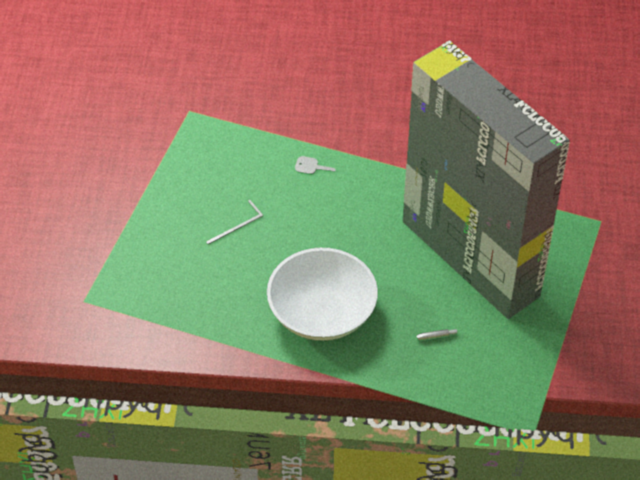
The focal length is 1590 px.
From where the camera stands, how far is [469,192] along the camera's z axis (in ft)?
6.04

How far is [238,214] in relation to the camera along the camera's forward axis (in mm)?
2023

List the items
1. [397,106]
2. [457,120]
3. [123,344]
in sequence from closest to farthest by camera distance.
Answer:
[457,120] → [123,344] → [397,106]

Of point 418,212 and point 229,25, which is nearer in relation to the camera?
point 418,212

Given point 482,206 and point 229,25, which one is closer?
point 482,206

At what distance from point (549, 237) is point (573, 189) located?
0.727 ft

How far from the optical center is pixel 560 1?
7.449ft

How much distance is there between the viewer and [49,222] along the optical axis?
2.01m

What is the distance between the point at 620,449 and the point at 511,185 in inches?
21.51

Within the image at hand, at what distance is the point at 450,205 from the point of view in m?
1.89

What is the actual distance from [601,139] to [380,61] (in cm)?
32.3

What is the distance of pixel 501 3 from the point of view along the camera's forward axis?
226.8cm

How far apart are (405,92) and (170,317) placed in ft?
1.57

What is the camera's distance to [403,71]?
85.93 inches

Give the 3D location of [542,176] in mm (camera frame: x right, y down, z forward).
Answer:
(242, -69, 1732)

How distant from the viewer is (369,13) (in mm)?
2254

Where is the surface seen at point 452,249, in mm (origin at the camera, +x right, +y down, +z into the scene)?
(162, 12, 1944)
